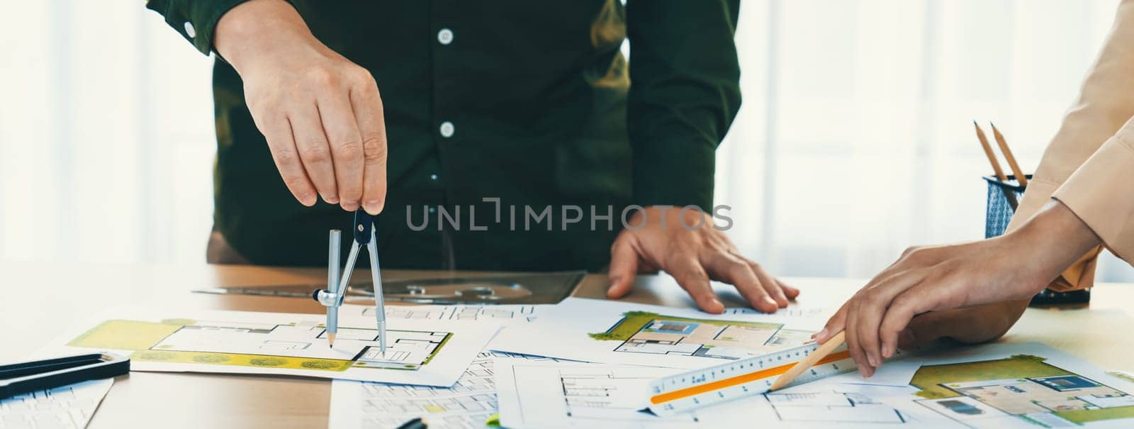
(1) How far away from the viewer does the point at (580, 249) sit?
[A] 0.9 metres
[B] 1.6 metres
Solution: B
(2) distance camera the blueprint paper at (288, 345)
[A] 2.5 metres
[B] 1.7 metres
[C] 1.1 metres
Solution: C
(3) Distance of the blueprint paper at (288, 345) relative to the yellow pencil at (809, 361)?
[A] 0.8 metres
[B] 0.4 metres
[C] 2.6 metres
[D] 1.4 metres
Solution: B
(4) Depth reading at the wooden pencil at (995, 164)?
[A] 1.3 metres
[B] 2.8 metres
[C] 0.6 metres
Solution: A
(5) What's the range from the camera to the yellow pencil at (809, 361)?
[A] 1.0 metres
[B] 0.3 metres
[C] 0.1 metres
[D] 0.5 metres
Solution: A
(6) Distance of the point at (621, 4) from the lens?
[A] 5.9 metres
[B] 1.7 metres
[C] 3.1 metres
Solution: B
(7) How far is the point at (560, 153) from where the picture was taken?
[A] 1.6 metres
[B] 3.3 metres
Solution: A
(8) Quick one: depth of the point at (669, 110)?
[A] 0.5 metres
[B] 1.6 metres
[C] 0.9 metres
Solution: B
